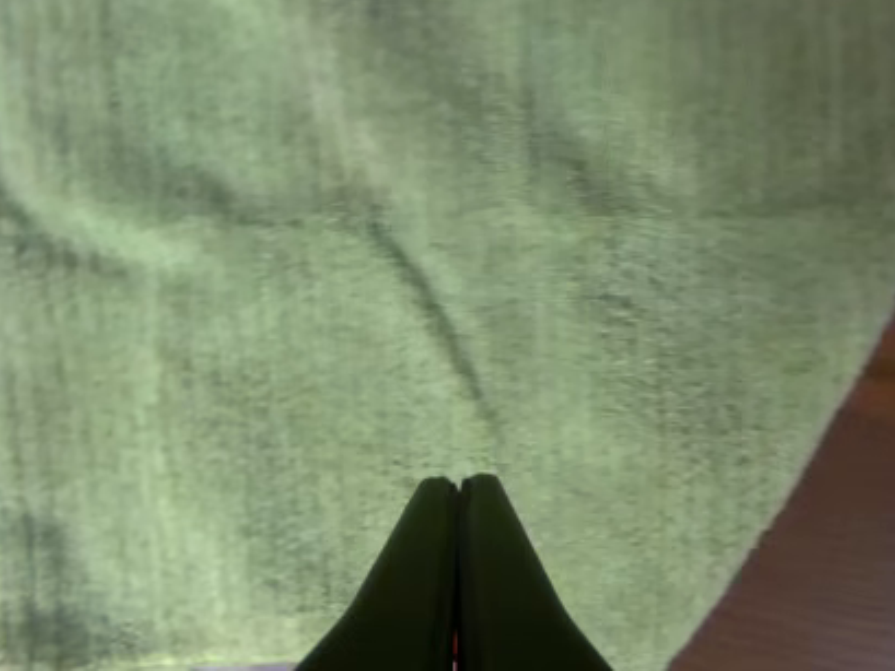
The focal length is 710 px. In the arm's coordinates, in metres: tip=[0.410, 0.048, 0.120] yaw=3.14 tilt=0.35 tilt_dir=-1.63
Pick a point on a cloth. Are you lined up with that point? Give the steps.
Cloth: pixel (440, 165)
Spot straight below the gripper: (448, 351)
Error right in the image ~ -0.002 m
Error up in the image ~ 0.059 m
Image right, in the arm's axes = (cos(yaw), sin(yaw)) = (cos(3.14), sin(3.14)) = (-1.000, 0.002)
Image up, in the arm's axes = (-sin(yaw), cos(yaw)) = (-0.002, -1.000)
Move = error right * image right + error up * image up = -0.002 * (-1.000, 0.002) + 0.059 * (-0.002, -1.000) = (0.002, -0.059) m
Target = tip + move = (0.410, 0.048) + (0.002, -0.059) = (0.412, -0.011) m
Length of the move = sqrt(0.002**2 + (-0.059)**2) = 0.059 m
Lined up (within 0.02 m)? 0.059 >= 0.02, so no
